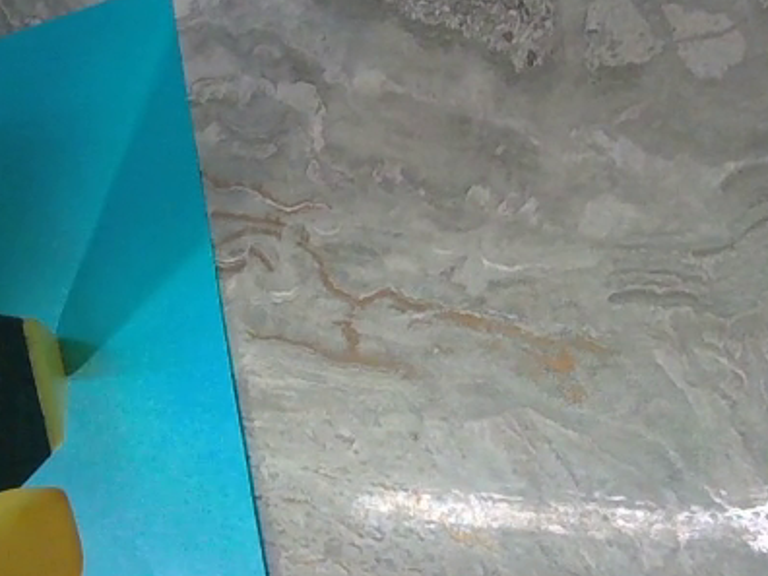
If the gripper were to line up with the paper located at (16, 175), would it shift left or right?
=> Left, I think.
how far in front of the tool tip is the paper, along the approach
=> About 14.2 cm along the axis.
